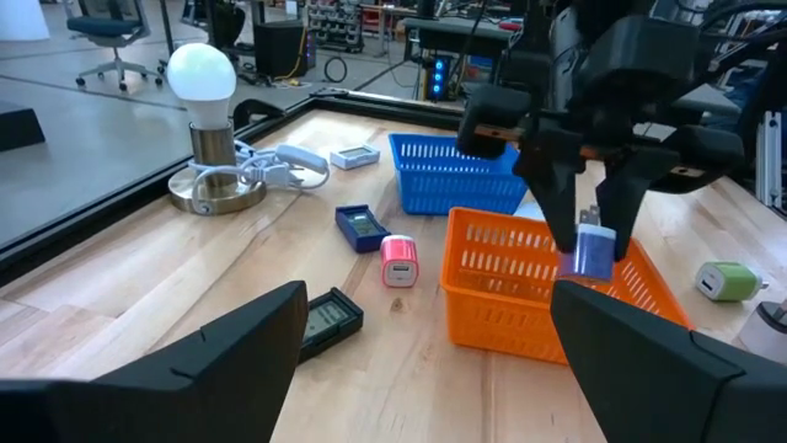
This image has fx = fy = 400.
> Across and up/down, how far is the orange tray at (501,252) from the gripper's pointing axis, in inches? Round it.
Shift 3 inches to the right and 3 inches down.
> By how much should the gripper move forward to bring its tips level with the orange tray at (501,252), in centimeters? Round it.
Roughly 20 centimeters ahead of the tips.
